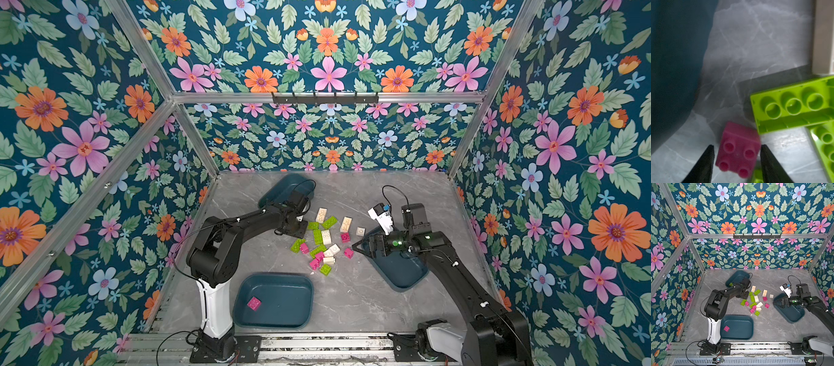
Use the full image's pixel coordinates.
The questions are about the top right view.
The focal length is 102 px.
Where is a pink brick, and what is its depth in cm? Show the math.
Location: (738, 152)
Edge pixels: (720, 144), (757, 156)
Size in pixels = sqrt((757 - 720)^2 + (156 - 144)^2) = 39 px
Actual size: about 3.1 cm
Depth = focal length * actual size / size in pixels = 102 * 3.1 / 39 = 8.1 cm
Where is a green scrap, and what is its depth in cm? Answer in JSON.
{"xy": [756, 175], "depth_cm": 9.9}
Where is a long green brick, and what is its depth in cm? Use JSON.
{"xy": [795, 104], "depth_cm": 8.1}
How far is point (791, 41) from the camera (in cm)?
8.3
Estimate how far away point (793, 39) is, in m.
0.083
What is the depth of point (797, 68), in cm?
8.6
